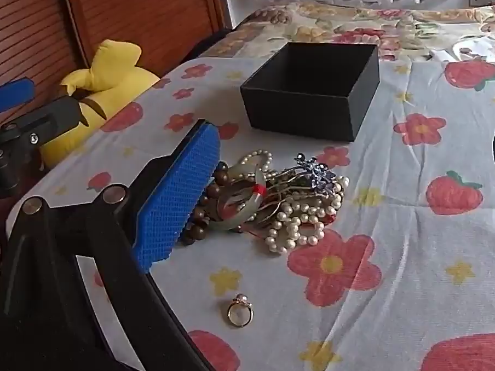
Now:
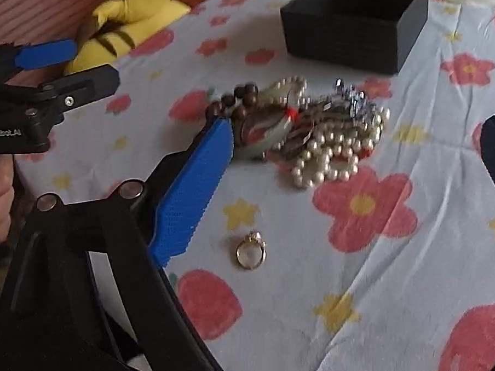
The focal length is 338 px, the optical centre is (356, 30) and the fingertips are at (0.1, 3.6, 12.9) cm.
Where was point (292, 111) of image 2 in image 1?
[260, 187]
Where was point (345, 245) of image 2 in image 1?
[320, 301]
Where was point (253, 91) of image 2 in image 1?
[223, 169]
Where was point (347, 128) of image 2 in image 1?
[311, 198]
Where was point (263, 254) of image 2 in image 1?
[250, 313]
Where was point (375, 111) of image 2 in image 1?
[335, 180]
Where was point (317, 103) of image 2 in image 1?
[282, 176]
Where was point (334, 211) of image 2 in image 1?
[307, 272]
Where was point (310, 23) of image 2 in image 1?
[269, 99]
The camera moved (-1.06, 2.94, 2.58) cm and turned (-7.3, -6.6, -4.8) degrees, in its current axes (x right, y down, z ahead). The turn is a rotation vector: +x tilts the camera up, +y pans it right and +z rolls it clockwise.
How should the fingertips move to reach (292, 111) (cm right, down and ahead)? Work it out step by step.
In image 1: (260, 187)
Lens distortion: too large to triangulate
Depth by eye ~ 23.8 cm
Right of the camera ~ -4.7 cm
Down from the camera ~ 5.9 cm
From the fingertips = (right, down, depth) - fingertips = (-4.7, 5.9, 23.8) - (0.1, 3.6, 12.9) = (-4.8, 2.3, 10.9) cm
If I closed now, would that point be between the fingertips? no
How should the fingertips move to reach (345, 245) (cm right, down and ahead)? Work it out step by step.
In image 1: (320, 301)
Lens distortion: too large to triangulate
Depth by eye ~ 16.9 cm
Right of the camera ~ -0.7 cm
Down from the camera ~ 12.7 cm
From the fingertips = (right, down, depth) - fingertips = (-0.7, 12.7, 16.9) - (0.1, 3.6, 12.9) = (-0.8, 9.1, 4.0) cm
If I closed now, would that point be between the fingertips? no
